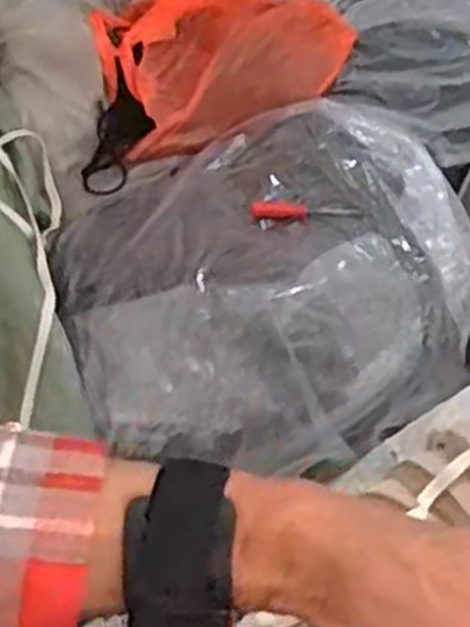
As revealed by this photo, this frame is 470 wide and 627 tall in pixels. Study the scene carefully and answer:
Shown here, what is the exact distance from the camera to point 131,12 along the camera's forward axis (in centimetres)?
86.8

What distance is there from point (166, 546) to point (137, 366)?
388 mm

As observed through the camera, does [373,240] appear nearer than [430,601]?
No

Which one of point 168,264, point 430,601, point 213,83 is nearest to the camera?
point 430,601

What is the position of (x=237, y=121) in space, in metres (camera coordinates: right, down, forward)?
(0.001, -0.190, 0.843)

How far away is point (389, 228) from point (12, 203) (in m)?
0.328

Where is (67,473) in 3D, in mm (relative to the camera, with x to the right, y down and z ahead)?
(-55, 51, 310)

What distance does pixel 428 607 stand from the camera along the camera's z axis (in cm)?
28.3

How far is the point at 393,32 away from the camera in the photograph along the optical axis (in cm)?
89.9

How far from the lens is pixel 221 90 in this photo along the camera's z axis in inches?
33.46

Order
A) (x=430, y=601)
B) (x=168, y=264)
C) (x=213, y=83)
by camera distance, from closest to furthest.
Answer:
(x=430, y=601), (x=168, y=264), (x=213, y=83)

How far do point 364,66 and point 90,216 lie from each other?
13.09 inches

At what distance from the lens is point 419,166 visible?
790 mm

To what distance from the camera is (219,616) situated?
0.321 metres

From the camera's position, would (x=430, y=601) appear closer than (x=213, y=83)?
Yes

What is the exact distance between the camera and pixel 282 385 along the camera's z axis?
70.2 cm

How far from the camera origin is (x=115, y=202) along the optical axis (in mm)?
811

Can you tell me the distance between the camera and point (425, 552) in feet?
0.967

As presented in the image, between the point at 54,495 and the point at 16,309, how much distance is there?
0.418 metres

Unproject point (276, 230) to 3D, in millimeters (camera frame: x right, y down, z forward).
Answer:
(36, -72, 747)

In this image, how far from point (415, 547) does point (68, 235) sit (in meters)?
0.554

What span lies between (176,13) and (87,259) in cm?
29.1

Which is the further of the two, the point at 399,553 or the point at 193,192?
the point at 193,192
